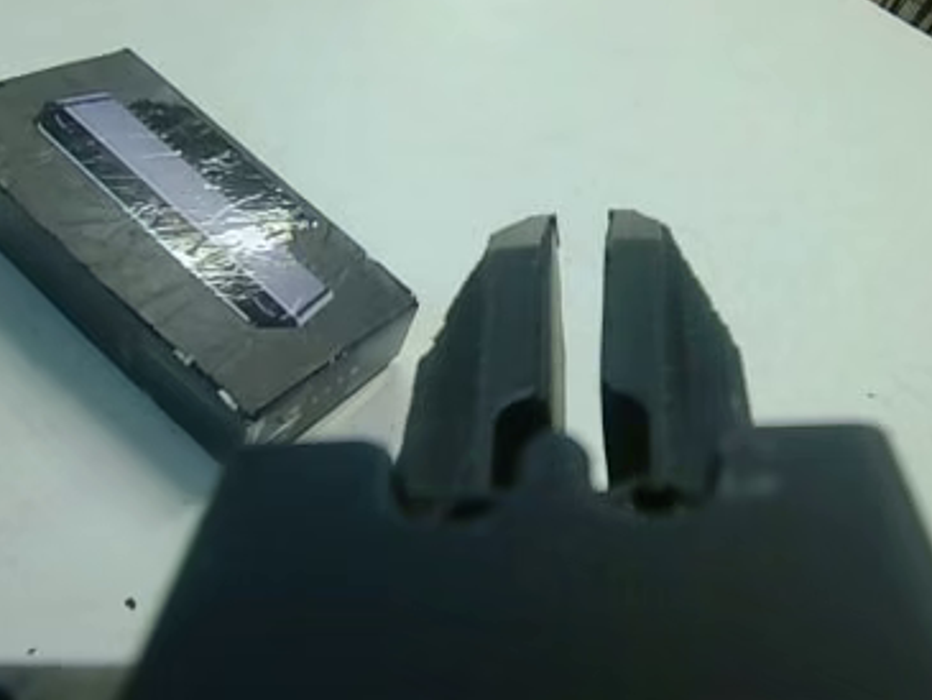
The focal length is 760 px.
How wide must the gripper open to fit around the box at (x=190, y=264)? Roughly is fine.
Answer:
0.06m
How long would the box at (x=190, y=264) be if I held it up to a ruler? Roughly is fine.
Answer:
0.12m
